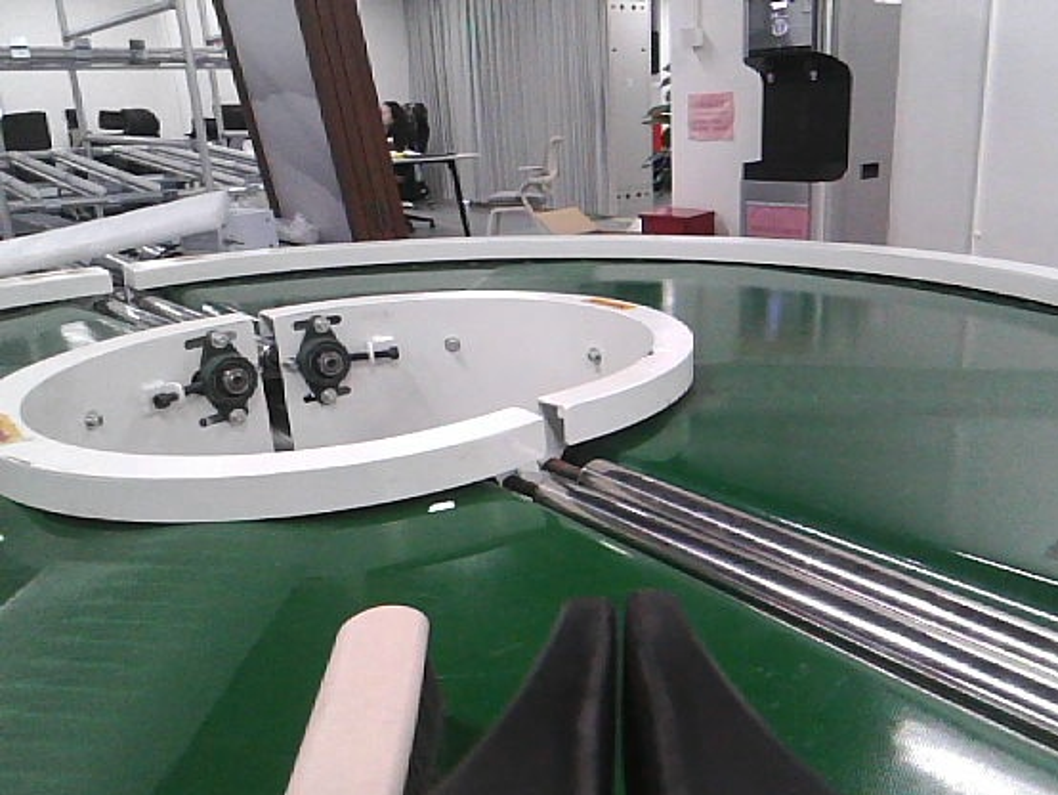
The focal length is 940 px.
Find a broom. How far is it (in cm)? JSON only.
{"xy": [354, 755], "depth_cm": 30.9}
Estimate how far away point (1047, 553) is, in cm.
55.2
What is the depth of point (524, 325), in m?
1.137
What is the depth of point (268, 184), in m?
2.342
